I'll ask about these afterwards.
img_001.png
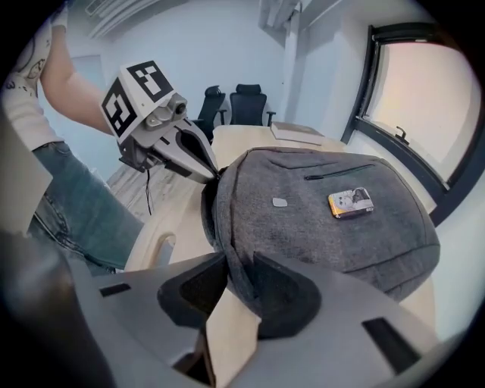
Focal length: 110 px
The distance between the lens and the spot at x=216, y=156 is 322 mm.
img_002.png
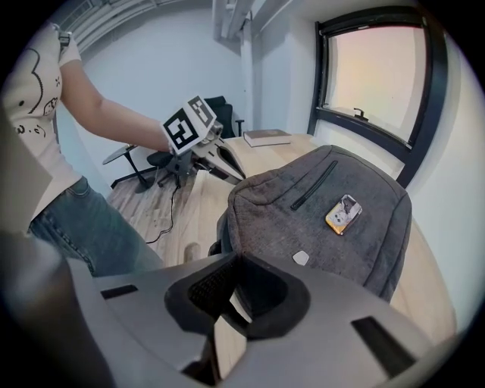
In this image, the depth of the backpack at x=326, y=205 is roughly 180 mm.
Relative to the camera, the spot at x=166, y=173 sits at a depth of 1809 mm.
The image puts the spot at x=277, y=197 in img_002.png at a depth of 215 mm.
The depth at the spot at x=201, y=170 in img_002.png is 401 mm.
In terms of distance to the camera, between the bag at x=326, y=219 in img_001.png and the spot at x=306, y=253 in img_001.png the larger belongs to the bag at x=326, y=219 in img_001.png.
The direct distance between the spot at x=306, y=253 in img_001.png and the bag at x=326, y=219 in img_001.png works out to 66 mm.
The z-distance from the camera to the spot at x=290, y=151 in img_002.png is 477 mm.
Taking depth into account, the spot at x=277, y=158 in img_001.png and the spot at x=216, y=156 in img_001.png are 178 mm apart.
